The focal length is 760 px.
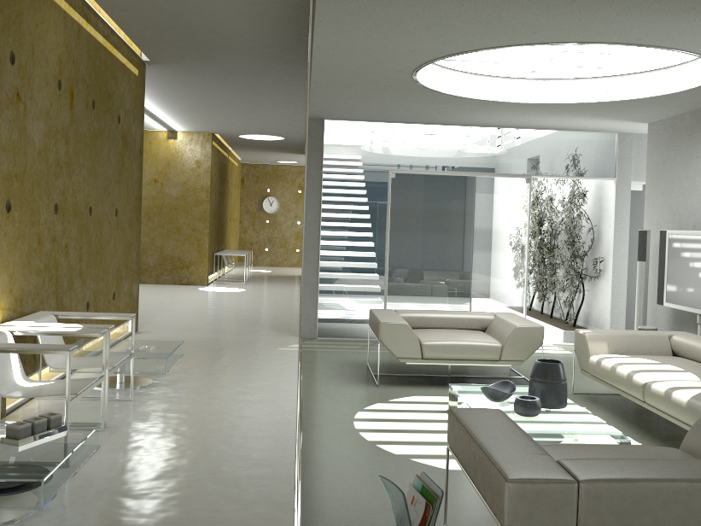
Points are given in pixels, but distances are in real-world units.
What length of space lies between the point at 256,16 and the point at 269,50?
1.37 m

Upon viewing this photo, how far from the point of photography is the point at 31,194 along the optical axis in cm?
556

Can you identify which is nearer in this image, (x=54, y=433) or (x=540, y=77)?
(x=54, y=433)

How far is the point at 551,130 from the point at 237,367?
4952 millimetres

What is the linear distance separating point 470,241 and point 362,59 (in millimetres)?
4017

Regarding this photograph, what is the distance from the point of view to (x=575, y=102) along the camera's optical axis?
742cm

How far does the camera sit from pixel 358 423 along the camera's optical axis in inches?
212

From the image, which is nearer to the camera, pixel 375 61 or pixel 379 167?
pixel 375 61

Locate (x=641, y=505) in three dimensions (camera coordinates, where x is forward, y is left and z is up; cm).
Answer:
(256, -98, -81)

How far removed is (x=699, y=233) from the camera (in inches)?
277

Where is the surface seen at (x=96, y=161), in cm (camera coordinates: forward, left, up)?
(725, 244, 97)

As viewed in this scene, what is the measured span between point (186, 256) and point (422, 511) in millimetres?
13589

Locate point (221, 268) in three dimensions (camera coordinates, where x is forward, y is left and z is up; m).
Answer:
(18.85, 3.20, -0.14)

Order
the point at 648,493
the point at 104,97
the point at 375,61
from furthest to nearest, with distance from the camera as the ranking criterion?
the point at 104,97 > the point at 375,61 > the point at 648,493

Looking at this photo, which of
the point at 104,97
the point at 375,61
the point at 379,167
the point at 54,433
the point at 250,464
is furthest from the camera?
the point at 379,167

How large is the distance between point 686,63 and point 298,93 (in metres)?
5.80

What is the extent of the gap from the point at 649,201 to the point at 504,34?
4406mm

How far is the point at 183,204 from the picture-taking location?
16.2 meters

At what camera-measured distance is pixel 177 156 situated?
16159 millimetres

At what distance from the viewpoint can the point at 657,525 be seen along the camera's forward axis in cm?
257

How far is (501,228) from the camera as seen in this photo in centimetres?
941

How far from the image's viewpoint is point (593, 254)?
1019 cm

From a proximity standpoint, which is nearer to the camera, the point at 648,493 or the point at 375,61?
the point at 648,493
